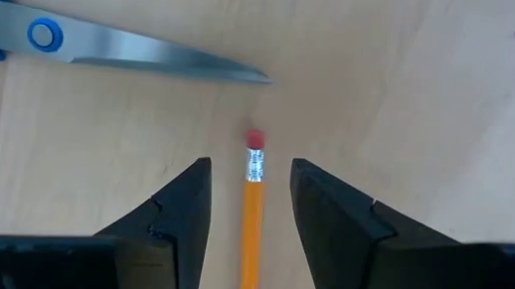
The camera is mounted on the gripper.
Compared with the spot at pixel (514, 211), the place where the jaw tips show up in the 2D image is higher.
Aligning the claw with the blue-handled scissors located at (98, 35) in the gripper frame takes 5 cm to the left and 4 cm up.
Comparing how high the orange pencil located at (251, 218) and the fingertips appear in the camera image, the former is lower.
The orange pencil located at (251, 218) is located 3 cm from the end effector's fingertips.
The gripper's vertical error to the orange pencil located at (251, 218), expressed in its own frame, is 3 cm down.
